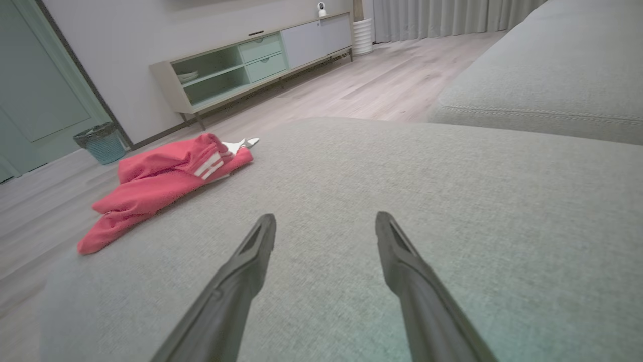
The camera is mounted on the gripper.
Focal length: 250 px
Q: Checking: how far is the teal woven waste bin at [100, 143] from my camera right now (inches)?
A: Somewhere near 66.7in.
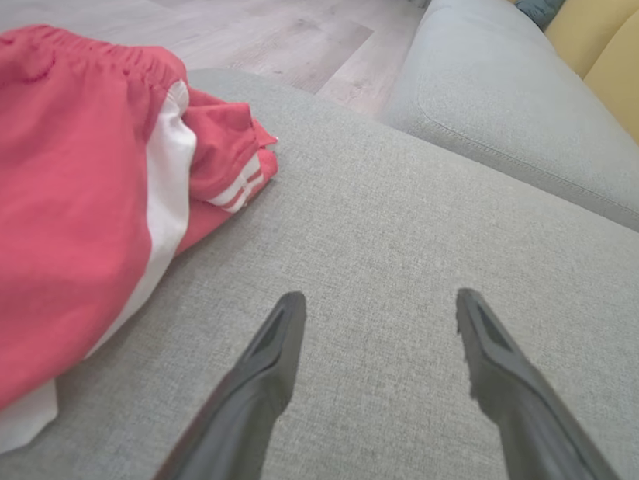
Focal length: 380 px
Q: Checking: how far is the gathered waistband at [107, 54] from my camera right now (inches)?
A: Somewhere near 6.9in.
